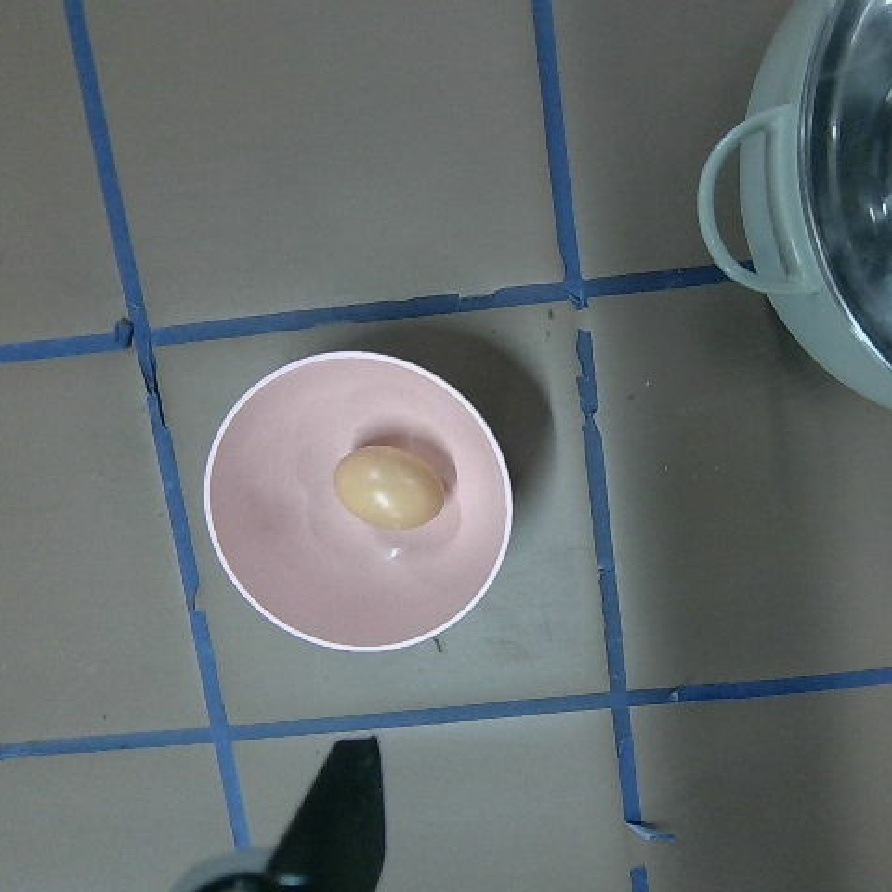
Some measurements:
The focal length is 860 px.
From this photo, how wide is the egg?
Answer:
approximately 57 mm
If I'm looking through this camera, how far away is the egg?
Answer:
approximately 450 mm
